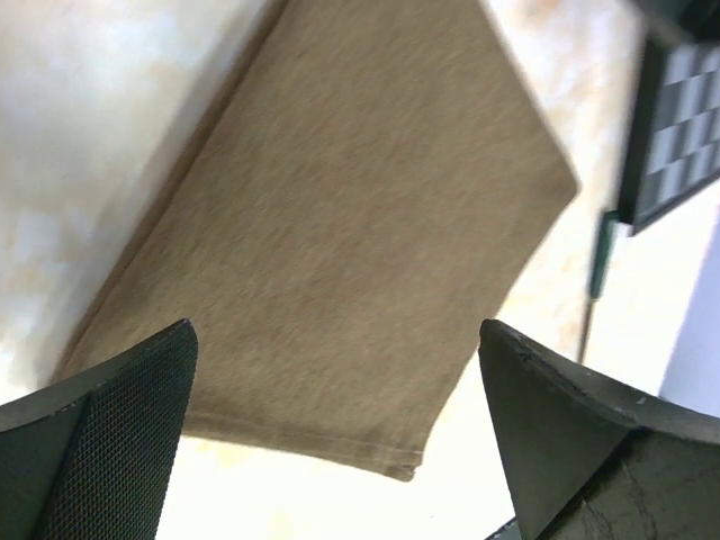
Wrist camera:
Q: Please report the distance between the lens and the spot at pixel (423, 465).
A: 35.1 centimetres
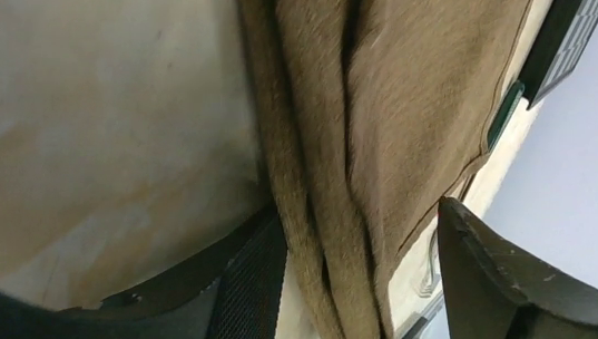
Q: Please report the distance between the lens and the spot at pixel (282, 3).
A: 9.6 centimetres
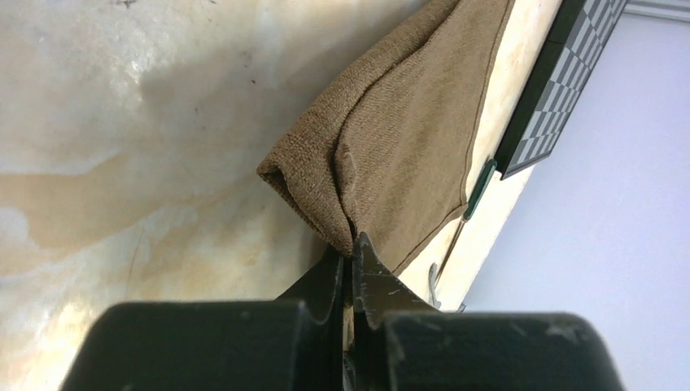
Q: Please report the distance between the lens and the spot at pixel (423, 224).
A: 30.5 centimetres
